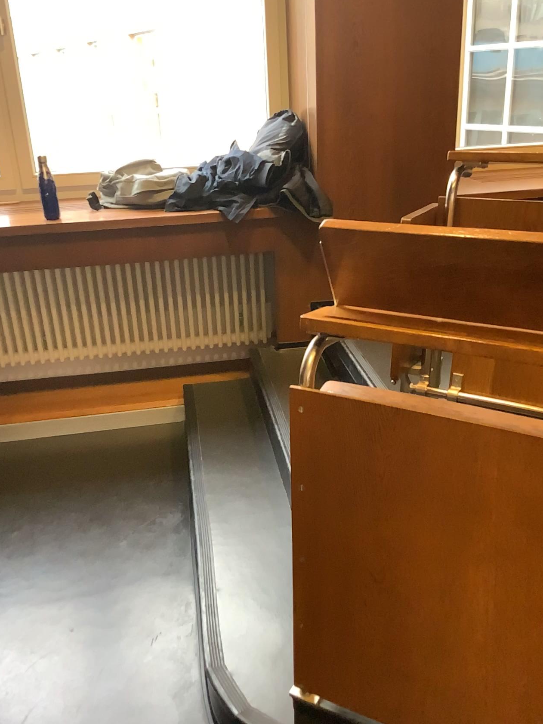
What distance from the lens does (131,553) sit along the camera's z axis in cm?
233

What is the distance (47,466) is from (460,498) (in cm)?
223

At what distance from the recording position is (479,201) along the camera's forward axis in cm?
249

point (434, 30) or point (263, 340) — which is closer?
point (434, 30)

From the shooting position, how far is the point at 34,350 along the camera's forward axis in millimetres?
3344

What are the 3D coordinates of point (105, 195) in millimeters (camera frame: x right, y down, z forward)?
(-736, -738, 3039)

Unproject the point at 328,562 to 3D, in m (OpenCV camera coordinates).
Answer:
(0.10, 0.35, 1.21)

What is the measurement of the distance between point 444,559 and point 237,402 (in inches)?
80.7

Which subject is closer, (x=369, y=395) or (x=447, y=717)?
(x=369, y=395)

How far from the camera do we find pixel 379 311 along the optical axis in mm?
1150

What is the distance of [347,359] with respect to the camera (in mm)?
2275

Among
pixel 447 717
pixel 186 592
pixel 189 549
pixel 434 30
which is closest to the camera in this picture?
pixel 447 717

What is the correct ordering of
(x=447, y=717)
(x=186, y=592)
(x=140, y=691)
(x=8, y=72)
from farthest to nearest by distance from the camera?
(x=8, y=72)
(x=186, y=592)
(x=140, y=691)
(x=447, y=717)

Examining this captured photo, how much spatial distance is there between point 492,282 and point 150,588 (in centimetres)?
157

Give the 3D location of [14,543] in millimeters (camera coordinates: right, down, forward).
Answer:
(-891, 630, 2402)

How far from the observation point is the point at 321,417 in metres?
1.11

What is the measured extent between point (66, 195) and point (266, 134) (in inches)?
40.4

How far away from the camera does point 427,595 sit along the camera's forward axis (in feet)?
3.71

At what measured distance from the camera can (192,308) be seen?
135 inches

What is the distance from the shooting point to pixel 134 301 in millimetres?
3361

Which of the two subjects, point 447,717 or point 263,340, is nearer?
point 447,717

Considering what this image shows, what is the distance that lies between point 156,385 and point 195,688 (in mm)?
1773

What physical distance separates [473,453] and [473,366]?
0.71m
